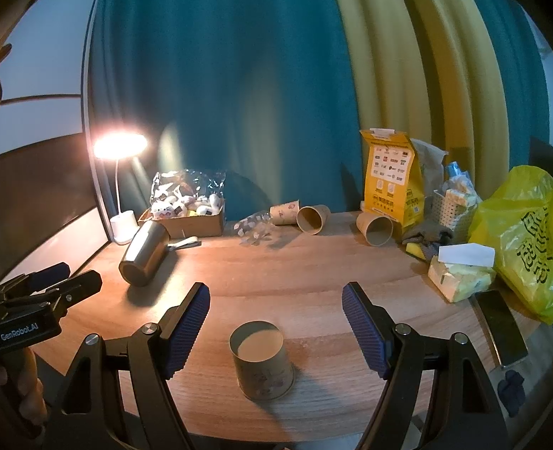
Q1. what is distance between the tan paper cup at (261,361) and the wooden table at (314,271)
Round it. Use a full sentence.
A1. The distance separating the tan paper cup at (261,361) and the wooden table at (314,271) is roughly 11 inches.

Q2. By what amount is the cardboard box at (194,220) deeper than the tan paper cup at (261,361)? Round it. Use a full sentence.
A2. The range offset of the cardboard box at (194,220) beyond the tan paper cup at (261,361) is 15 inches.

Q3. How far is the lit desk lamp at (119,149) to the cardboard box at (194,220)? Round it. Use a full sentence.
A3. In the real scene, the lit desk lamp at (119,149) and the cardboard box at (194,220) are separated by 12 inches, point to point.

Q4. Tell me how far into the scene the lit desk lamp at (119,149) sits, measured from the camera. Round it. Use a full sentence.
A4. Judging by eye, the lit desk lamp at (119,149) is 19 inches from the camera.

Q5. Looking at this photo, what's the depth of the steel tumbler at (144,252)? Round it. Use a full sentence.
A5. From the viewpoint of this photo, the steel tumbler at (144,252) is 15 inches away.

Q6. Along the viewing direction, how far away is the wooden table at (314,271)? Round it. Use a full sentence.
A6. The estimated depth of the wooden table at (314,271) from the camera is 16 inches.

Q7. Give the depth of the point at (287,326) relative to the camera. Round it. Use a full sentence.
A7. The z-distance from the camera to the point at (287,326) is 12 inches.

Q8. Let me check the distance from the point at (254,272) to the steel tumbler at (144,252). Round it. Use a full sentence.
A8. The distance from the point at (254,272) to the steel tumbler at (144,252) is 9 inches.

